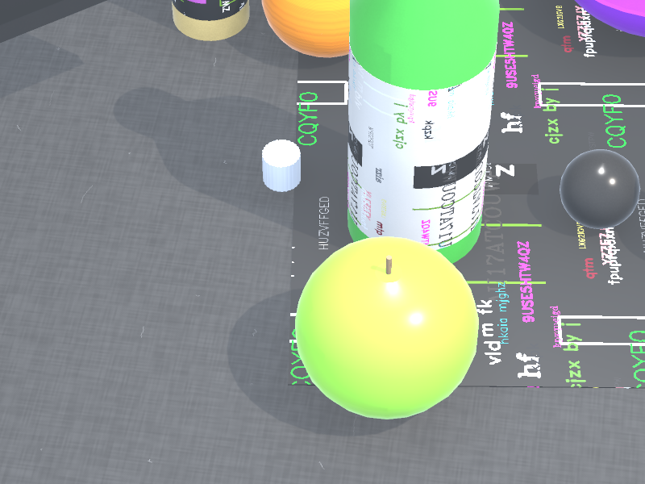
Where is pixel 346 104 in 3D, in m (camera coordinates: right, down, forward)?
(0.013, -0.073, 1.054)

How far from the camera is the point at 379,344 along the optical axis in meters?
0.863

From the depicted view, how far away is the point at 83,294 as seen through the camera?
0.968 meters

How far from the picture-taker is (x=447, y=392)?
0.889 meters

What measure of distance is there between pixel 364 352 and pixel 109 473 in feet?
0.437

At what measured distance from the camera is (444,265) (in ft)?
2.913

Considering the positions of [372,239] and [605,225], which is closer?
[372,239]

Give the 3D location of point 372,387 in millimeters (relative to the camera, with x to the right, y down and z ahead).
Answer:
(22, 64, 871)

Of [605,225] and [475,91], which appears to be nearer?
[475,91]

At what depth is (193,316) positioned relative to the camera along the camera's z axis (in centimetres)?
95.9

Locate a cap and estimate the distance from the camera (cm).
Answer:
(281, 165), 99.9 cm

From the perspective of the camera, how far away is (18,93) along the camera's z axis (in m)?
1.062

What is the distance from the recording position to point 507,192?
101.1 cm

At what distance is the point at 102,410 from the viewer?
92.1cm

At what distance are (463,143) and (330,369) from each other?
0.126 m

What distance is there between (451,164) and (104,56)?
0.811 ft

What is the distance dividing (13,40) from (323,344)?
316 mm

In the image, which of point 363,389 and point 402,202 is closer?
point 363,389
